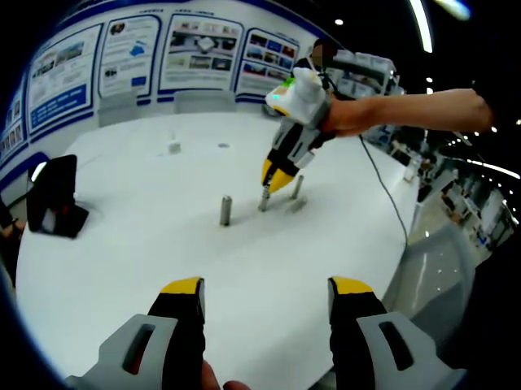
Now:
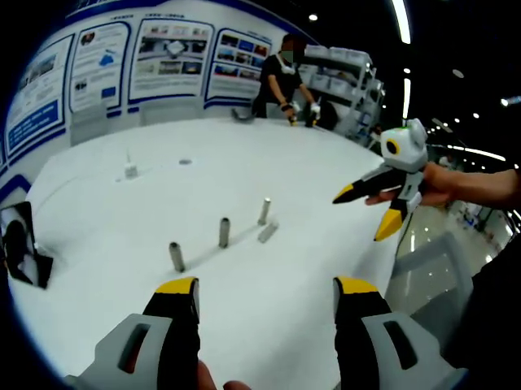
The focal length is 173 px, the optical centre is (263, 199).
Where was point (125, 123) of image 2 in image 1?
[155, 111]
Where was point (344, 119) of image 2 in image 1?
hidden
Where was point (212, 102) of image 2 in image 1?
[241, 99]
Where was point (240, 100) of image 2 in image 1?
hidden
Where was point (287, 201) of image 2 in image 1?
[314, 185]
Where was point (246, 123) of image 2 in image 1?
[276, 120]
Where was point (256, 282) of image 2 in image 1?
[288, 241]
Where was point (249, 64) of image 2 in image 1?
[277, 64]
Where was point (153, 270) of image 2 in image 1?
[197, 224]
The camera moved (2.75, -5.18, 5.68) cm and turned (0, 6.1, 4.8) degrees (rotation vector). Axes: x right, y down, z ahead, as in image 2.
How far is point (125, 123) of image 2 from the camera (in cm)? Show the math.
Same point in image 1: (155, 111)
Lens distortion: too large to triangulate
Depth by eye ≈ 133.1 cm
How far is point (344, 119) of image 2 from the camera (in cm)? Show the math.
Same point in image 1: hidden, so can't triangulate
Depth by eye ≈ 202.3 cm
